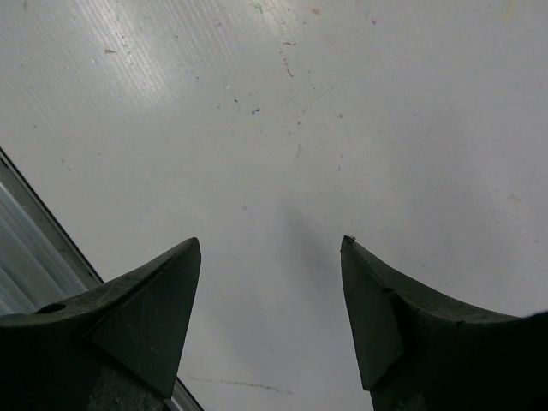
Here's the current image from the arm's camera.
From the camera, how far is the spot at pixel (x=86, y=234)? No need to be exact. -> roughly 271 millimetres
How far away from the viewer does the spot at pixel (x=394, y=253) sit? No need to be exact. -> roughly 287 millimetres
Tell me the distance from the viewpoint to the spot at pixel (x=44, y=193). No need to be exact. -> roughly 260 millimetres
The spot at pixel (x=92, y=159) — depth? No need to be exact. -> roughly 254 millimetres
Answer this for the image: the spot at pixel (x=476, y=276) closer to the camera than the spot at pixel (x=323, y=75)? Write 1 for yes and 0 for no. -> 0
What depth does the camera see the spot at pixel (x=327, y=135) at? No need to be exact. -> roughly 256 millimetres
